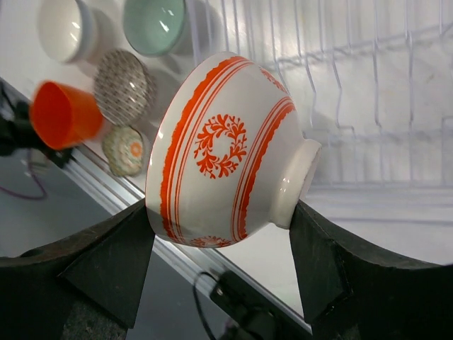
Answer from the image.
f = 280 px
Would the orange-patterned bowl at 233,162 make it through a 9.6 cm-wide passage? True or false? True
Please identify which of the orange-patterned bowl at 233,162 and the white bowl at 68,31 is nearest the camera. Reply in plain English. Looks like the orange-patterned bowl.
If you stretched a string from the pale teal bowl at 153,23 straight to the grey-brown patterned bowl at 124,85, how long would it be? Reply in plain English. My estimate is 11.3 cm.
